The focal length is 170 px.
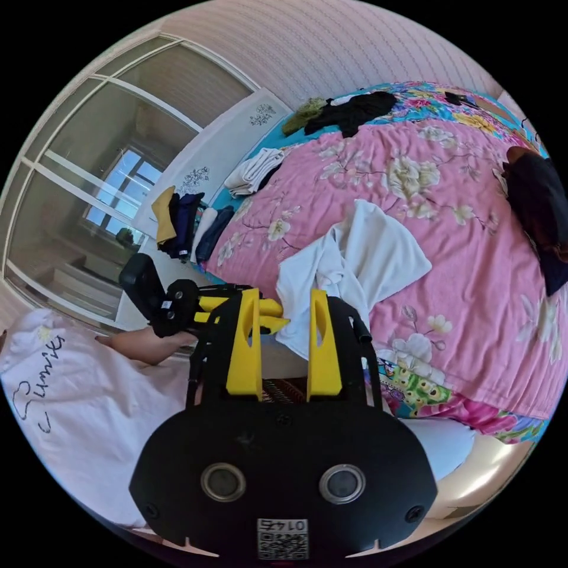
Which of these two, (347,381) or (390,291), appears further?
(390,291)

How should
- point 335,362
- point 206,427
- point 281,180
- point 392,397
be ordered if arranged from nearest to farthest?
point 206,427
point 335,362
point 392,397
point 281,180

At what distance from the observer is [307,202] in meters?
0.541

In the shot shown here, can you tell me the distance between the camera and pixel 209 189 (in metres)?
1.243

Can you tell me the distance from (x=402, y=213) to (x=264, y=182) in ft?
2.586

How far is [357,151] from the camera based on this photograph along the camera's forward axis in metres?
0.477

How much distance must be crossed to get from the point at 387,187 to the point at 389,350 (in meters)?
0.431

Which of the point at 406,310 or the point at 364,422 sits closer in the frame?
the point at 364,422

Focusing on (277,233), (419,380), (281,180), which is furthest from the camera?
(281,180)

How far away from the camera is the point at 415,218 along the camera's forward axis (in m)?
0.287

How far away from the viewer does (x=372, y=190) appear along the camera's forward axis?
1.304ft

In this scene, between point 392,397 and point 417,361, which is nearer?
point 417,361

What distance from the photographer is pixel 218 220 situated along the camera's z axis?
90.1 cm

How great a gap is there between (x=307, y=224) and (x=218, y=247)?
1.926 feet

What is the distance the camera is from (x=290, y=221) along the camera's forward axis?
0.548 m

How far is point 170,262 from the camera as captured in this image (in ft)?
4.586

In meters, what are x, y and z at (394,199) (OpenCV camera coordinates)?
(0.295, -0.236, 0.340)

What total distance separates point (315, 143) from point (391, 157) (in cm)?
48.9

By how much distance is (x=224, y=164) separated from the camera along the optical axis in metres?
1.236

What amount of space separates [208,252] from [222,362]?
98.7 cm

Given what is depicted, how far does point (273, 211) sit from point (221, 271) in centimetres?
37.3

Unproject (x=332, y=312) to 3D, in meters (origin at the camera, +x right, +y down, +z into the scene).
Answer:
(0.030, 0.013, 0.093)

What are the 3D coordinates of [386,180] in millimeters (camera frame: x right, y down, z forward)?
(314, -328, 380)
